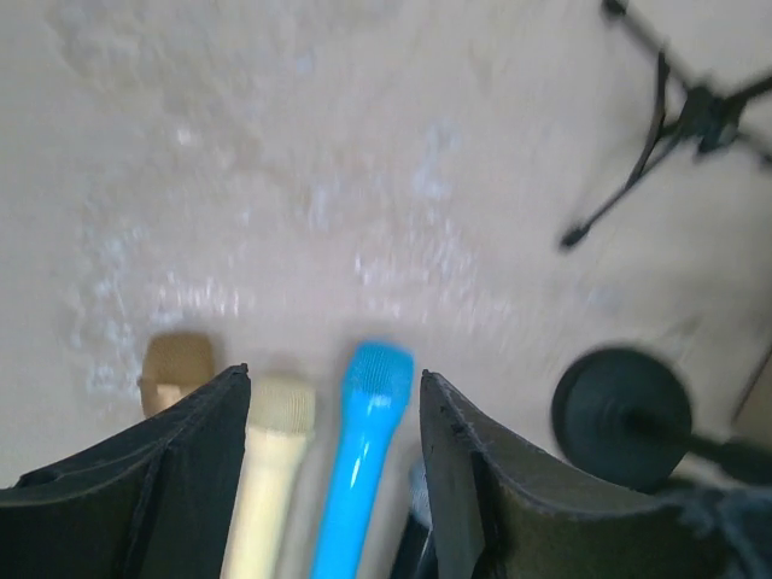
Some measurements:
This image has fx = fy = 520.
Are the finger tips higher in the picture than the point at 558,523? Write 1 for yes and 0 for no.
1.

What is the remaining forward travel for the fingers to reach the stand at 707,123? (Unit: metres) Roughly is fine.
0.24 metres more.

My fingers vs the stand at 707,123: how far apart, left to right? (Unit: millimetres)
Roughly 242 millimetres to the right.

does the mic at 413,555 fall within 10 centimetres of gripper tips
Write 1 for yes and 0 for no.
0

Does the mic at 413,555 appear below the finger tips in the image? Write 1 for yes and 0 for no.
1.

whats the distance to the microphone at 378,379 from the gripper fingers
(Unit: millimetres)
The microphone at 378,379 is 187 millimetres away.

